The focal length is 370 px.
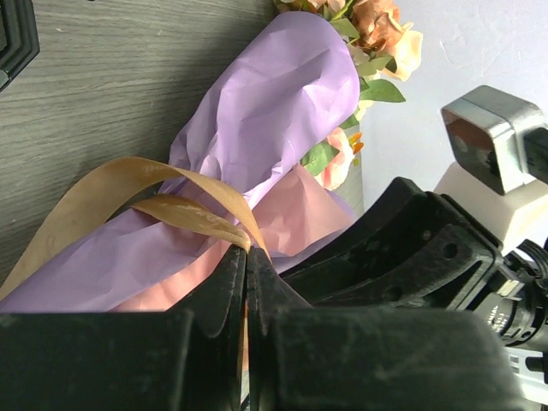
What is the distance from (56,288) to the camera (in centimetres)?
14.5

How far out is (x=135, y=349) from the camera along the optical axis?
31 mm

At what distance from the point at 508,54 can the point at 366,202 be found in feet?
1.05

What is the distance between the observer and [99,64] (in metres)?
0.20

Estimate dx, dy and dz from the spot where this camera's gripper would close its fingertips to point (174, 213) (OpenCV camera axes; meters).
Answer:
(-0.034, -0.015, 0.020)

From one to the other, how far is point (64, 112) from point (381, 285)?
0.591 ft

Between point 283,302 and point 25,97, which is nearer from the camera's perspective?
point 283,302

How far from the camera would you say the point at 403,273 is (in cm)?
18.3

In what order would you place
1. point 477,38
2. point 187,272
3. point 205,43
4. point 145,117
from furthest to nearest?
point 477,38
point 205,43
point 145,117
point 187,272

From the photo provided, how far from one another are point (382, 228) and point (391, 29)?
0.690ft

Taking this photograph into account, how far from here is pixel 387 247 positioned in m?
0.22

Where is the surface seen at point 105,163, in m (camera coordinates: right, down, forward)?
(-0.088, -0.022, 0.187)

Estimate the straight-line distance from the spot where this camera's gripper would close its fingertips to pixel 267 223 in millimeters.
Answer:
66

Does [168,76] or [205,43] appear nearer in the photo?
[168,76]

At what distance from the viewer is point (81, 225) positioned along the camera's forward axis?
0.18m

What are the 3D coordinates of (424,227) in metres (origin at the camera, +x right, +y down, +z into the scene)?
(0.081, 0.012, 0.207)

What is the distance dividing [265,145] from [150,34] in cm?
10.5

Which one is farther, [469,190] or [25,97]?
[469,190]

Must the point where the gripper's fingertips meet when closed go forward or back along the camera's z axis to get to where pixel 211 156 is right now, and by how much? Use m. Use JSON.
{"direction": "forward", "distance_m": 0.055}

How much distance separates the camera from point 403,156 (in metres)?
0.68

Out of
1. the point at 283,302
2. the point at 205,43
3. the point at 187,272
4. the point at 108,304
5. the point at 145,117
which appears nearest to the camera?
the point at 283,302

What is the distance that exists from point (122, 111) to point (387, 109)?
1.789 ft

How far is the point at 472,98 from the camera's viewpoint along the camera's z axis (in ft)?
0.60

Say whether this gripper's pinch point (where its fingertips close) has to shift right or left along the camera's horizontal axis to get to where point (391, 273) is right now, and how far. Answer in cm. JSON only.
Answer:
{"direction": "right", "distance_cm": 7.1}

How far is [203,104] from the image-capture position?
22.2 centimetres

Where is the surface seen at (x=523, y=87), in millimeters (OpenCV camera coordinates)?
(372, -176, 573)

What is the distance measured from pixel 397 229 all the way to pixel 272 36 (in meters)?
0.15
